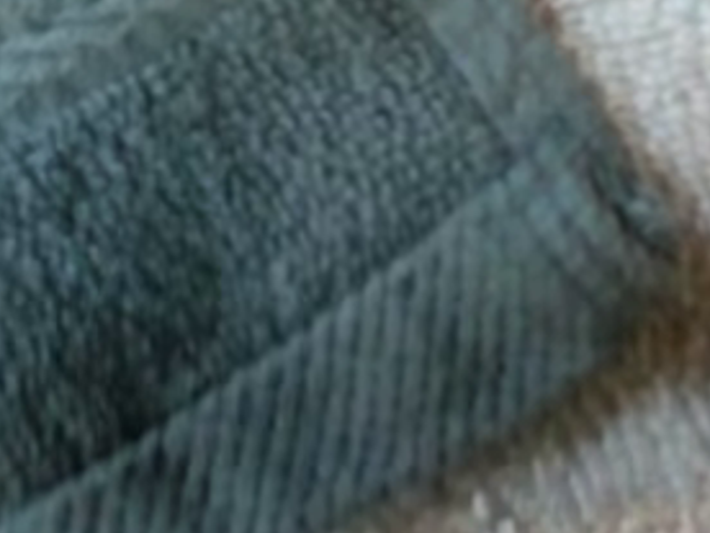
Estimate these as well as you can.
The point at [703, 297] is at a depth of 0.148 meters.
Measured from the camera, the point at [549, 75] is 0.146 meters away.
The Euclidean distance from the point at [549, 75] to the point at [703, 297] measures 0.026 meters.
The point at [81, 439] has a depth from the camera of 0.162 meters.
